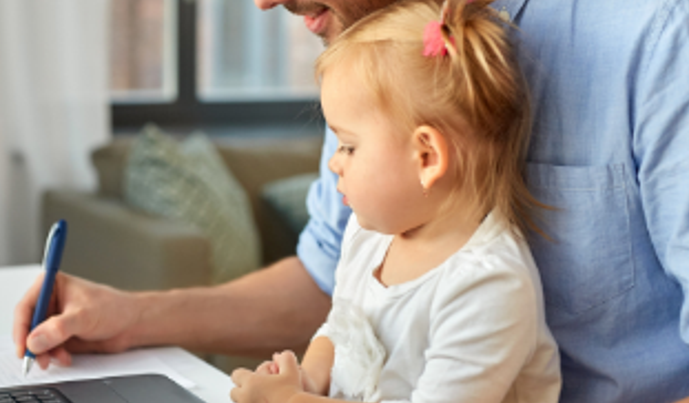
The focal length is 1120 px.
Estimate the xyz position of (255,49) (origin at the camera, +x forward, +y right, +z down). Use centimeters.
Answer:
(381, -30, -52)

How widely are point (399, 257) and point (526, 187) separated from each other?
130 millimetres

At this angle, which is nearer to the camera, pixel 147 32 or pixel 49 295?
pixel 49 295

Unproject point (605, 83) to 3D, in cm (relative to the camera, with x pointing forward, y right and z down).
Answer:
(99, 23, -10)

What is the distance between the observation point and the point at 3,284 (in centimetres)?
144

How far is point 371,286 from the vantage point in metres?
1.02

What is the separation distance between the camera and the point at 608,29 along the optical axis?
100 centimetres

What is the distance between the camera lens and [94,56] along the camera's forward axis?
10.7 ft

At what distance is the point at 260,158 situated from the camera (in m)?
3.41

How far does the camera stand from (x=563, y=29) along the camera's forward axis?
1.03 metres

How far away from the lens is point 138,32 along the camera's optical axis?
3615 mm

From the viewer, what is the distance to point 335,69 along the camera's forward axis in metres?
1.02

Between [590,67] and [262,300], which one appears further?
[262,300]

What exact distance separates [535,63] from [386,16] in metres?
0.14

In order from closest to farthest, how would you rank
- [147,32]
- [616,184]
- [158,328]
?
[616,184]
[158,328]
[147,32]

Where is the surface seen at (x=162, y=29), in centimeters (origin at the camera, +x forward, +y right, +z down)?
(367, -60, -57)

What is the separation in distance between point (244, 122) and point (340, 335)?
2858 mm

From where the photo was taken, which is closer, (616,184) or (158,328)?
(616,184)

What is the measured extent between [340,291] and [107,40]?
2.39 metres

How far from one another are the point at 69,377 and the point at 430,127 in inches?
16.7

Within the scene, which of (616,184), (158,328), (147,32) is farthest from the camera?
(147,32)

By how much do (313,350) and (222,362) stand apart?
1.79 metres

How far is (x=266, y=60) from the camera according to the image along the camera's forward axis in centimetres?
384
